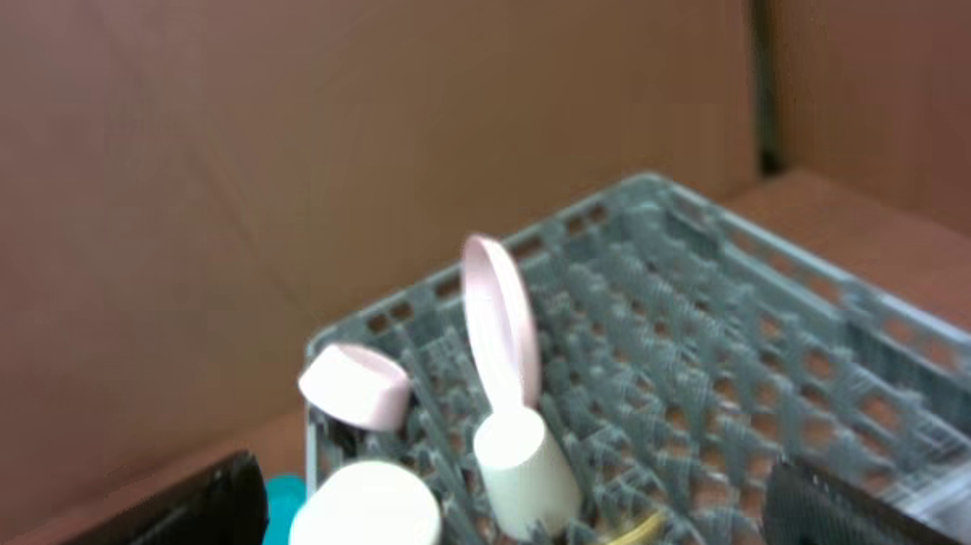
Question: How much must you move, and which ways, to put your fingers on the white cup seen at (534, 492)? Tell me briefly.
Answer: Move the gripper 1 centimeter to the right, 23 centimeters down and 22 centimeters forward.

